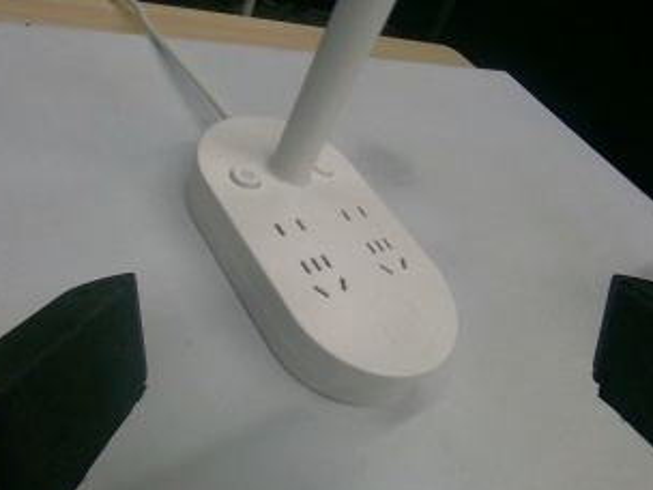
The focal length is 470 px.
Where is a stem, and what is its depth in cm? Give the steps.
Location: (327, 87)
Opposite edges: (307, 74), (348, 94)
Size in pixels = √((348 − 307)² + (94 − 74)²) = 46 px
Physical size ≈ 2.1 cm
Depth = focal length × physical size ÷ size in pixels = 470 × 2.1 ÷ 46 = 21.5 cm
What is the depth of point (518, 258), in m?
0.355
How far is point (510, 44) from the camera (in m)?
1.242
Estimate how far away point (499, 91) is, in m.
0.586
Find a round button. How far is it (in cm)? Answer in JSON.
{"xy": [248, 175], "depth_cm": 23.7}
